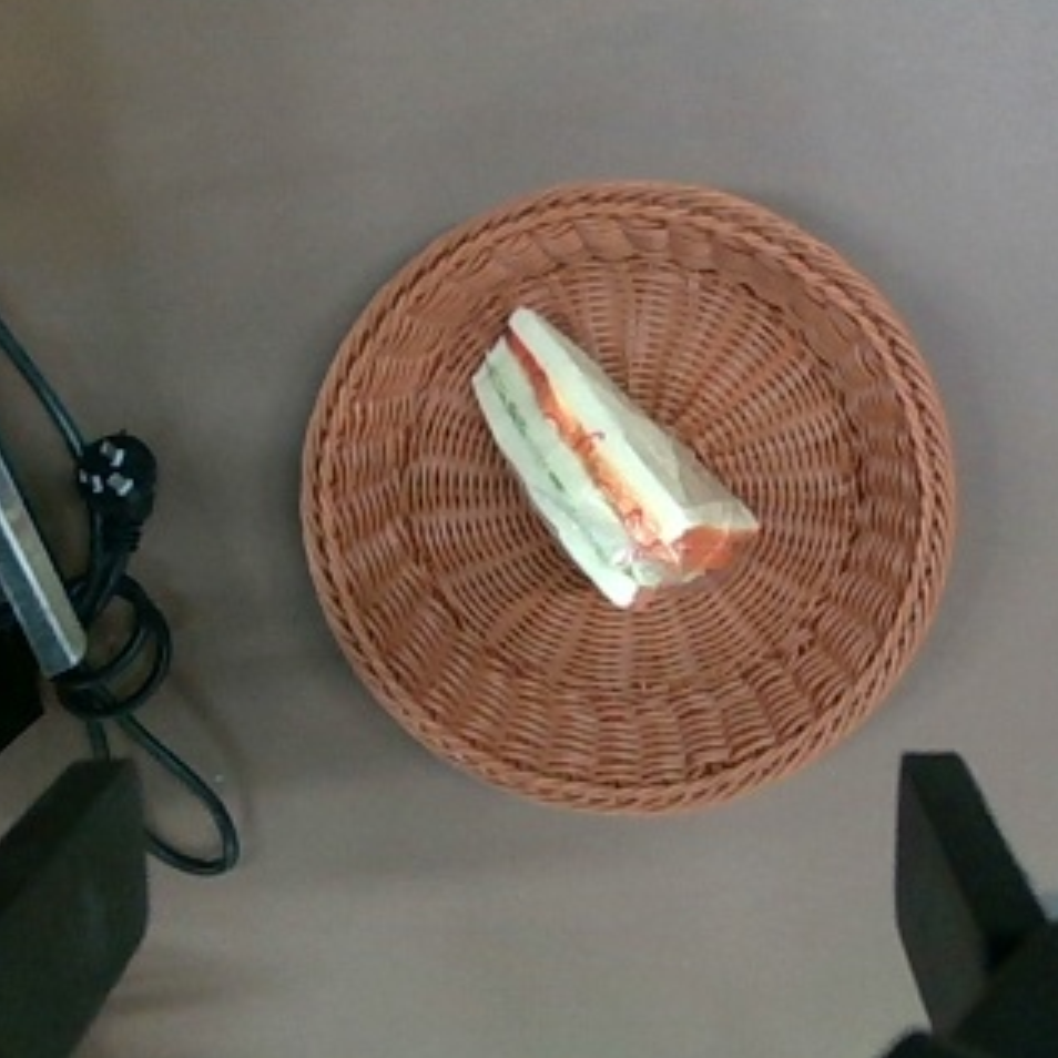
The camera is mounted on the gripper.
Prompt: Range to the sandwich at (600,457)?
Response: The distance from the camera to the sandwich at (600,457) comes out to 53.2 cm.

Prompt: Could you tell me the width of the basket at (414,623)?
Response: The estimated width of the basket at (414,623) is 29.4 cm.

